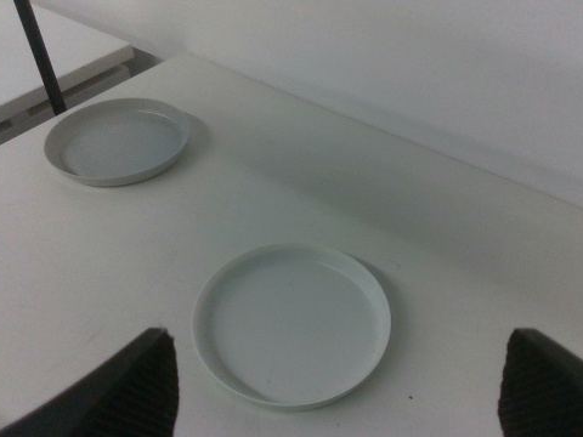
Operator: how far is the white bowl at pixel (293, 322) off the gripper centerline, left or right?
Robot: 0.025m to the left.
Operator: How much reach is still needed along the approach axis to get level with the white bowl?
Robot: 0.360m.
